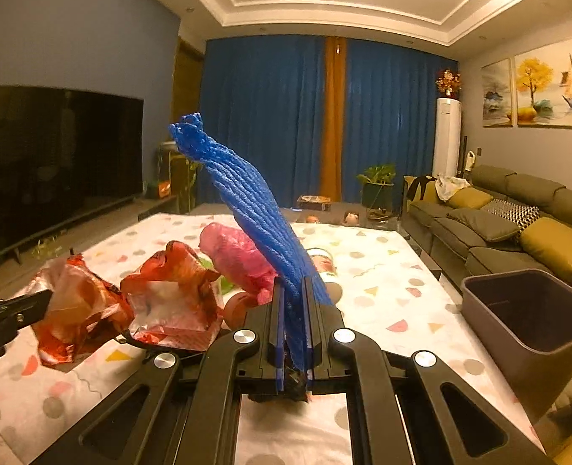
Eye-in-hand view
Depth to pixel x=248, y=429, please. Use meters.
0.2 meters
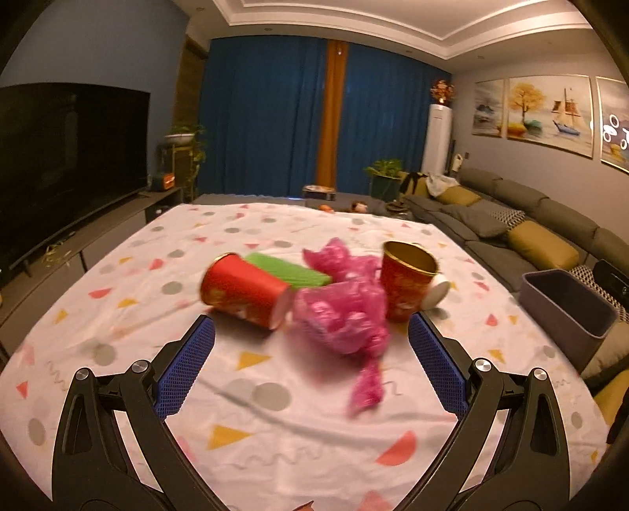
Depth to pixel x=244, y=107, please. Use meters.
2.7 meters
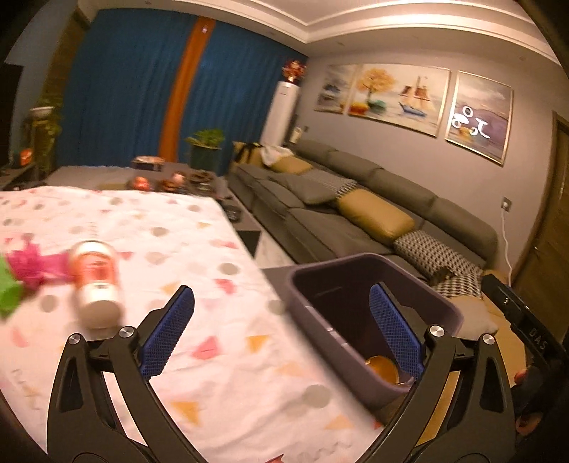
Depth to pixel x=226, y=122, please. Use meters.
2.8 meters
